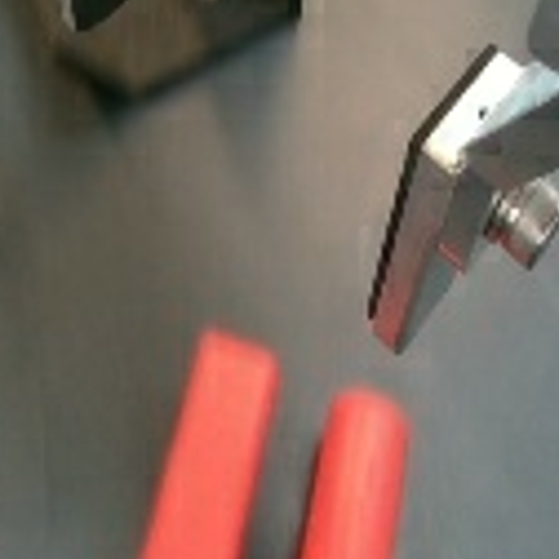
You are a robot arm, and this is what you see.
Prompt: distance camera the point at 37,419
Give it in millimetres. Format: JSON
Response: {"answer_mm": 209}

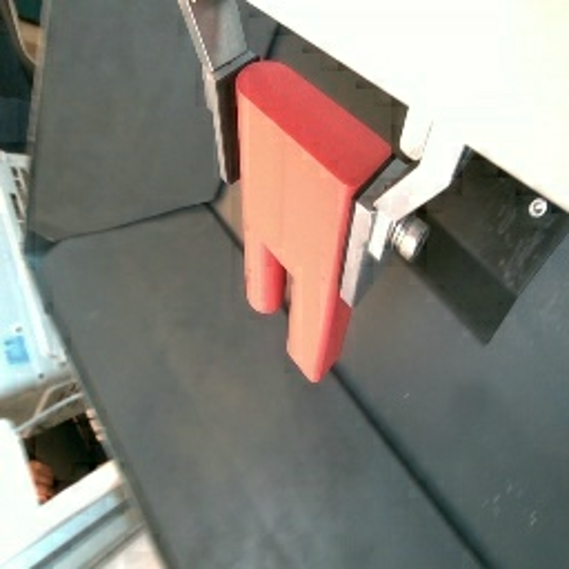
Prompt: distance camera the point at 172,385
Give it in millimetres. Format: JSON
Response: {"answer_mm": 362}

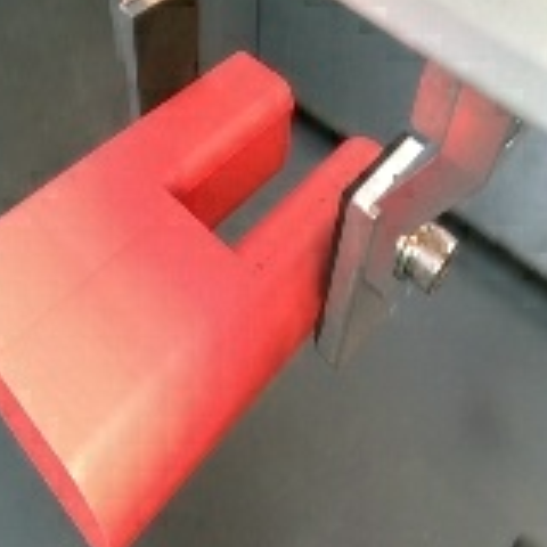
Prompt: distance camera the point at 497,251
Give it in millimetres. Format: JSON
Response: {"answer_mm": 276}

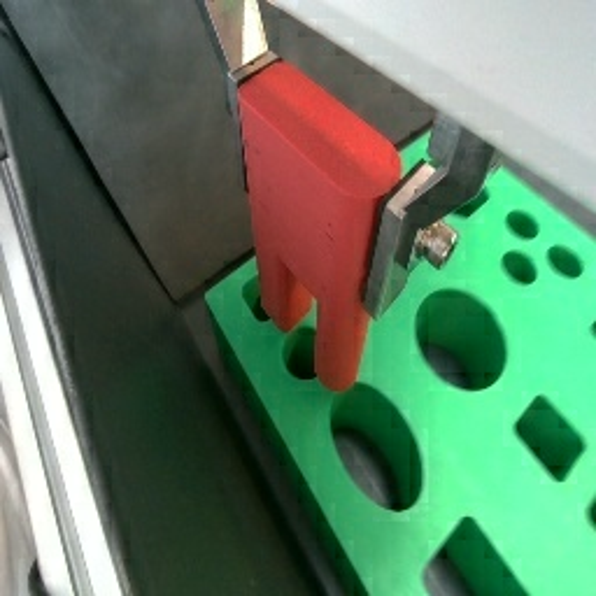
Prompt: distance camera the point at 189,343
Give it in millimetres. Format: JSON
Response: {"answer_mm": 256}

